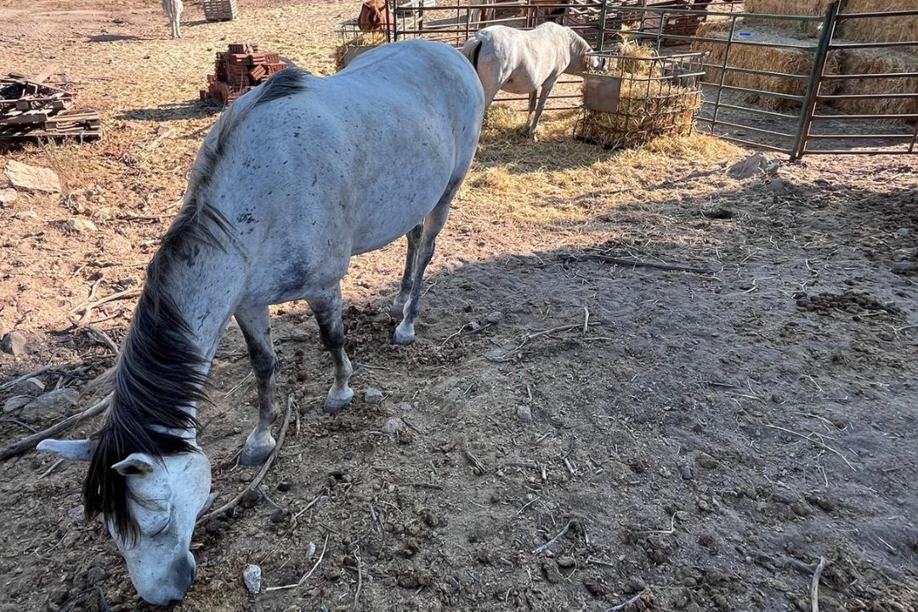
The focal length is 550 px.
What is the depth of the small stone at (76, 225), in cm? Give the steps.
Opposite edges: (60, 223), (97, 228)
Actual span ≈ 34.5 cm
Span in pixels = √((97 − 60)² + (228 − 223)²) = 37 px
Distance = focal length × actual span / span in pixels = 550 × 34.5 / 37 = 512.8 cm
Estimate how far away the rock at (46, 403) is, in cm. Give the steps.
Opposite edges: (19, 415), (80, 396)
Actual span ≈ 36.9 cm
Span in pixels = √((80 − 19)² + (415 − 396)²) = 64 px
Distance = focal length × actual span / span in pixels = 550 × 36.9 / 64 = 317.1 cm
